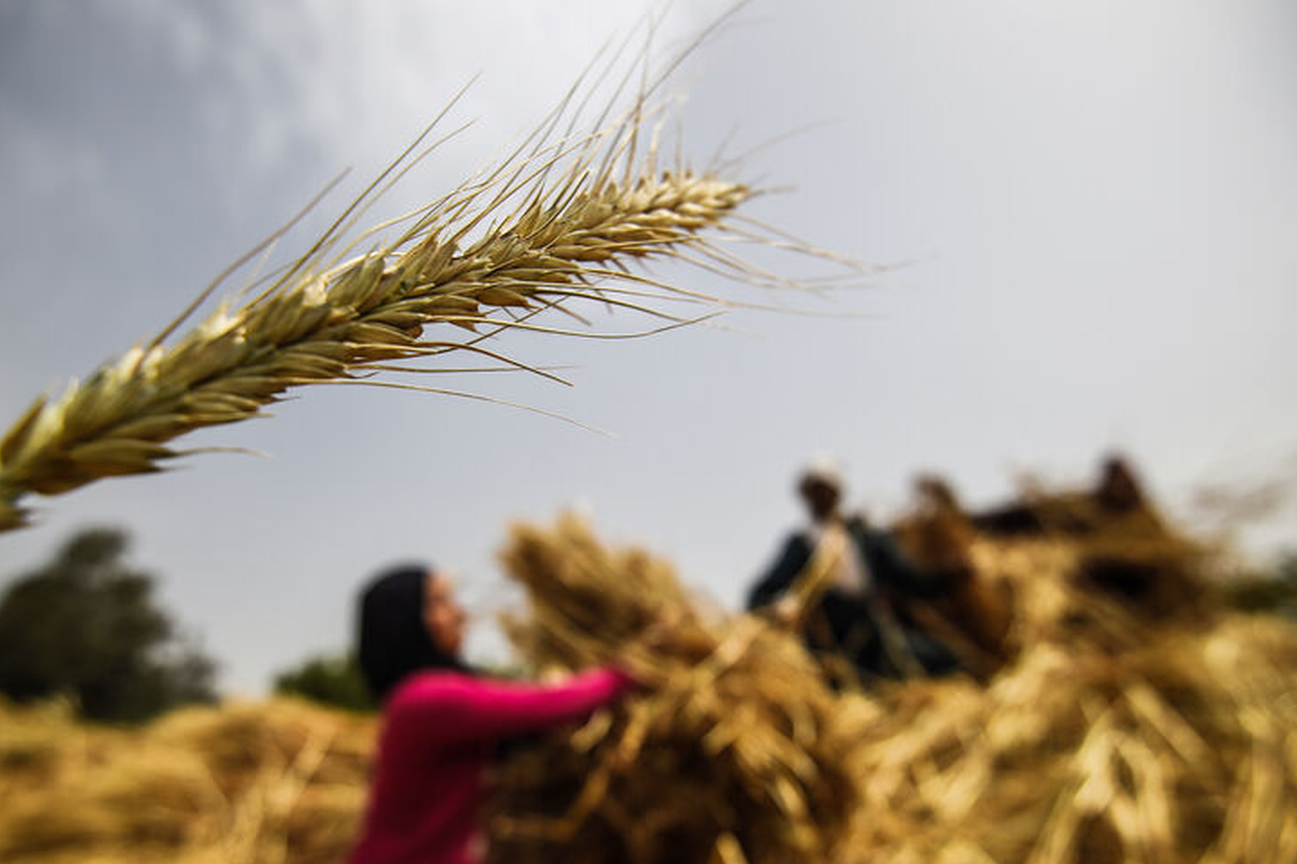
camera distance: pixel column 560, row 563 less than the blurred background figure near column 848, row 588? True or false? true
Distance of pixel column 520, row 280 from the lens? approximately 99.1 centimeters
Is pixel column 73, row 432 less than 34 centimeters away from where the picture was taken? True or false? false
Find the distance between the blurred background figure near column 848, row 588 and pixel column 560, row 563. approximately 121.2 centimeters
